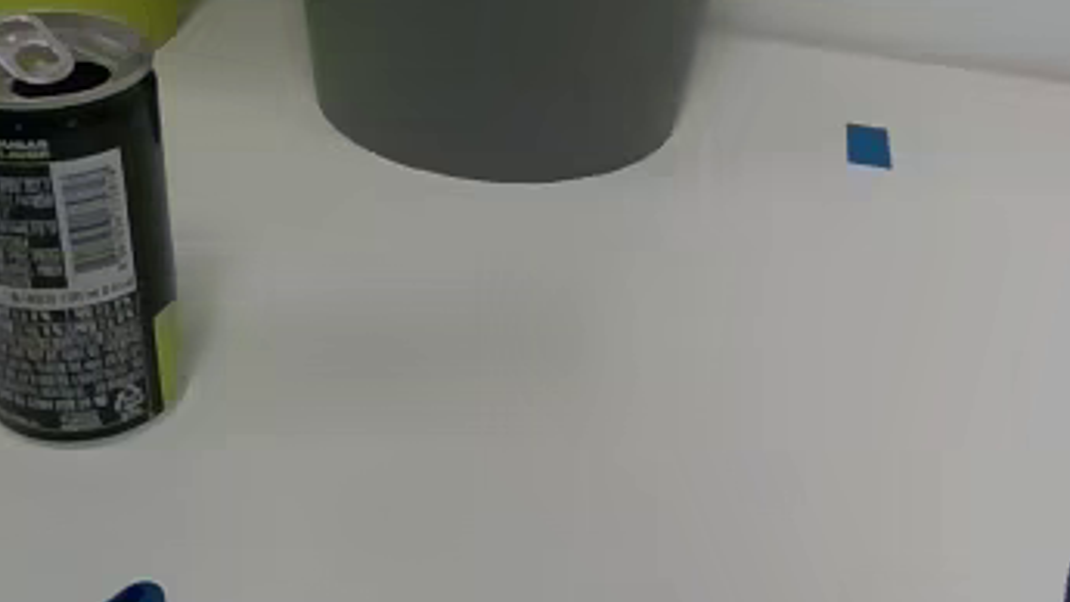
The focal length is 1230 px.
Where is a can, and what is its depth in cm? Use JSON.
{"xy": [48, 159], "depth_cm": 27.6}
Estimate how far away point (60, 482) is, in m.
0.312
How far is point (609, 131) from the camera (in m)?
0.472
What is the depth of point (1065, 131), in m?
0.567
